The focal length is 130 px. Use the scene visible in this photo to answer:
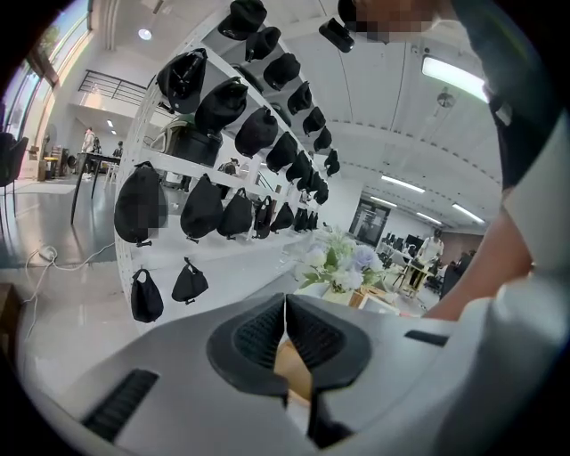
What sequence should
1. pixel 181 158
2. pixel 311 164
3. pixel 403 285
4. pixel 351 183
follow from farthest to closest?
pixel 351 183 → pixel 403 285 → pixel 311 164 → pixel 181 158

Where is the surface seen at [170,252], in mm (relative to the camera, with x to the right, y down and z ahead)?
(-475, 101, 457)

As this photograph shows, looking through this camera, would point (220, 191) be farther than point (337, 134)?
No

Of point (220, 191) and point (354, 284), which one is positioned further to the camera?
point (220, 191)

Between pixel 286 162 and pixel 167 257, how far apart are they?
776 millimetres

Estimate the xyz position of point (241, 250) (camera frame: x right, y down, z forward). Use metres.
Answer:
(-0.271, 0.142, 0.823)

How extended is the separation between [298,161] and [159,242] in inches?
38.01

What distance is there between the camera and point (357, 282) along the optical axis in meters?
0.23

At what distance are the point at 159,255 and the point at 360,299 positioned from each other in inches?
33.00

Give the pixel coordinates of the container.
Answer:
(292, 370)

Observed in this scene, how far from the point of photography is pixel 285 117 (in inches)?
34.10

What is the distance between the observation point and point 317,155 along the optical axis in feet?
5.92

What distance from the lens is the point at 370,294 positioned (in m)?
0.50

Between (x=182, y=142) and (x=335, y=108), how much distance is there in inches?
104.96

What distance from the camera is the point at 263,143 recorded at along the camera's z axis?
0.56 m

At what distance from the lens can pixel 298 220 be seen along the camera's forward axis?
147.4 cm

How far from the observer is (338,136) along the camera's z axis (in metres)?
2.69

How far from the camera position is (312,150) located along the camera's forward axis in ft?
5.04
